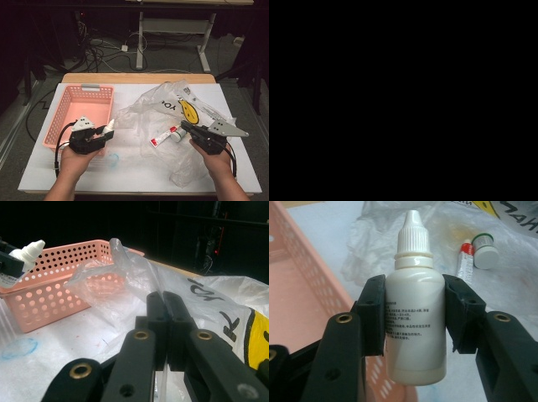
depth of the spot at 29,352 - 28 centimeters
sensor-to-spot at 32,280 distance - 48 centimeters
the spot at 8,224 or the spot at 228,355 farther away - The spot at 8,224
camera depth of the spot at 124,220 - 122 centimeters
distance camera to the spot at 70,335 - 31 centimeters
